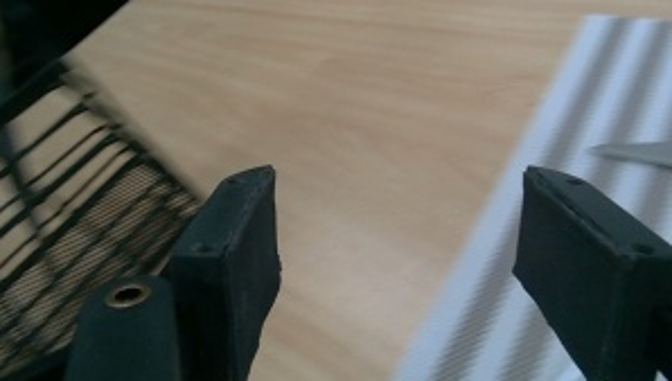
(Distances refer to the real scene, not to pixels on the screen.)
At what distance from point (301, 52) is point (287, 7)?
7.5 centimetres

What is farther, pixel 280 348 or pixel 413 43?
pixel 413 43

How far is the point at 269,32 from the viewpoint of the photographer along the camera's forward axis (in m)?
0.401

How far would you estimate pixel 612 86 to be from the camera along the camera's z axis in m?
0.244

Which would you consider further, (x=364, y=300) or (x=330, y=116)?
(x=330, y=116)

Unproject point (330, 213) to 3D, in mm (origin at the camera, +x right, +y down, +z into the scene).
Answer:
(-3, 12, 259)

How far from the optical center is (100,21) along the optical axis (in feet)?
4.021

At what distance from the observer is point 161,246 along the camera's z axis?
28.8 cm

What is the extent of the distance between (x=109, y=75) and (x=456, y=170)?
1.165ft

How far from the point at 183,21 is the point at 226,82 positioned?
138 millimetres

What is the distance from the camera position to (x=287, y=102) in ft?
1.091

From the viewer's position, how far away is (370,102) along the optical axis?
303mm

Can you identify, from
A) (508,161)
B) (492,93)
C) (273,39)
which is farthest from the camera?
(273,39)

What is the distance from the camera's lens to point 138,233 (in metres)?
0.302

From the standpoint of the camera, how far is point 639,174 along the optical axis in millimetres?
209

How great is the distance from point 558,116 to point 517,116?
2.0cm

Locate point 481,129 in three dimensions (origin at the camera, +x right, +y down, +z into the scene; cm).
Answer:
(7.8, -3.3, 25.7)
